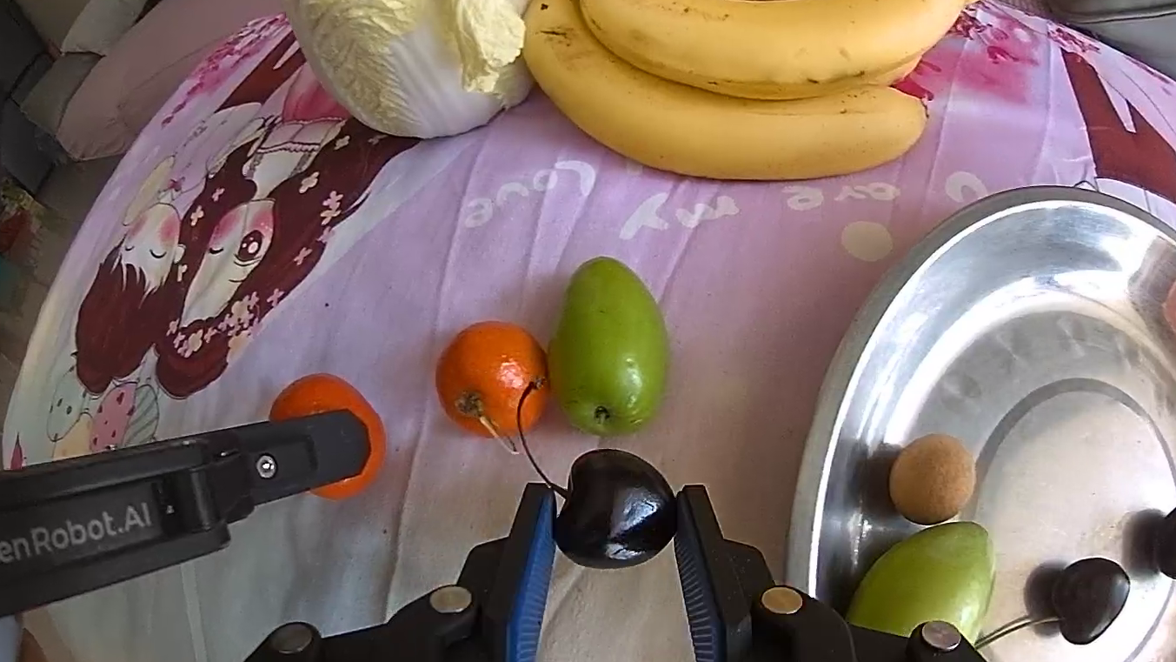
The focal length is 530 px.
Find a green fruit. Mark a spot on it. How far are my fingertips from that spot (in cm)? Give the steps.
Where the fingertips would meet: pixel (613, 505), depth ≈ 12.9 cm
Green fruit: pixel (610, 346), depth ≈ 15.3 cm
Forward = object depth - fingertip depth = 15.3 - 12.9 = 2.4 cm
Right of the fingertips ≈ -0.1 cm
Down from the fingertips ≈ -4.0 cm
Distance = √(forward² + right² + down²) = √(2.4² + (-0.1)² + (-4.0)²) = 4.7 cm
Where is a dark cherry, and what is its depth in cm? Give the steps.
Position in the image: (614, 522)
Edges: (602, 569), (636, 456)
Size in the image = √((636 - 602)² + (569 - 456)²) = 118 px
Actual size ≈ 2.7 cm
Distance from the camera = focal length × actual size / size in the image = 530 × 2.7 / 118 = 12.1 cm
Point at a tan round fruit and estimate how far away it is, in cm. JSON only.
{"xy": [932, 478], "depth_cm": 12.6}
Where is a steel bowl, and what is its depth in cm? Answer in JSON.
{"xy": [1034, 268], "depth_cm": 14.6}
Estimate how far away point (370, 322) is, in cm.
20.7
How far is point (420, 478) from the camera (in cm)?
17.8
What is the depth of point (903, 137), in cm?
18.1
